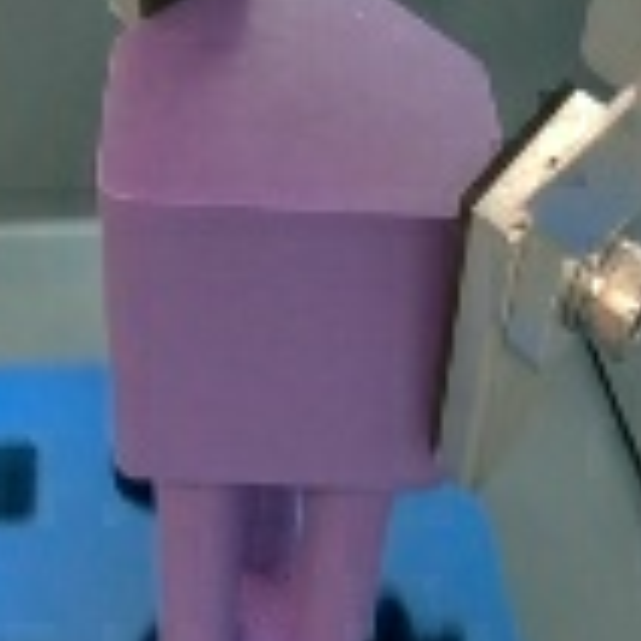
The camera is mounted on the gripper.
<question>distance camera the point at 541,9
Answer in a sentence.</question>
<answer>The distance between the lens and the point at 541,9 is 48.8 centimetres.</answer>
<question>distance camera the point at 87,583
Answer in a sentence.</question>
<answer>The camera is separated from the point at 87,583 by 30.4 centimetres.</answer>
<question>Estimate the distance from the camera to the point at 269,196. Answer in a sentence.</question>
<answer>The point at 269,196 lies at roughly 11.4 centimetres from the camera.</answer>
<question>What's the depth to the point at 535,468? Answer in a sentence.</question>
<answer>The camera is separated from the point at 535,468 by 42.7 centimetres.</answer>
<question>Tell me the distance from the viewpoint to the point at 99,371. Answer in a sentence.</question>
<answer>The distance from the camera to the point at 99,371 comes out to 35.9 centimetres.</answer>
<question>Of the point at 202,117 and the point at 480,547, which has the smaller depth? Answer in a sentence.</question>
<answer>Between the point at 202,117 and the point at 480,547, the one more in the foreground is the point at 202,117.</answer>
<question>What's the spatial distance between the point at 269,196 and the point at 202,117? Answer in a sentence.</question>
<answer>The distance of the point at 269,196 from the point at 202,117 is about 1.4 centimetres.</answer>
